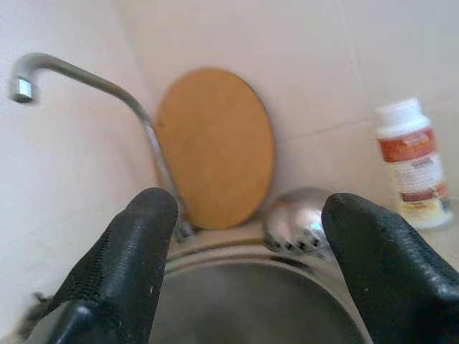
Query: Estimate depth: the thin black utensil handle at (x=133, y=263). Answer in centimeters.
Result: 6.4 centimeters
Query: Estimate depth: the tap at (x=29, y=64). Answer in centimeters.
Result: 33.2 centimeters
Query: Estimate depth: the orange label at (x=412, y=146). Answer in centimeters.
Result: 29.0 centimeters
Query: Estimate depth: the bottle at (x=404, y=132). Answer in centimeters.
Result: 29.0 centimeters
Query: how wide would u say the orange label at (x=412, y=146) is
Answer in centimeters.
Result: 2.4 centimeters
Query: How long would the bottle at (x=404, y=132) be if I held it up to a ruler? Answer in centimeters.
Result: 13.3 centimeters
